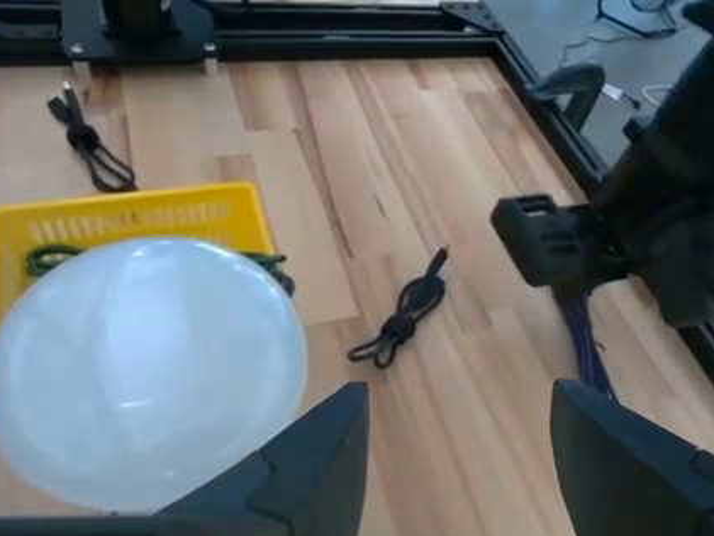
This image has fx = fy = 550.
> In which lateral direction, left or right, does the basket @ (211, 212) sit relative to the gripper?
Left.
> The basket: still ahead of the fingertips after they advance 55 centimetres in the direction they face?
No.
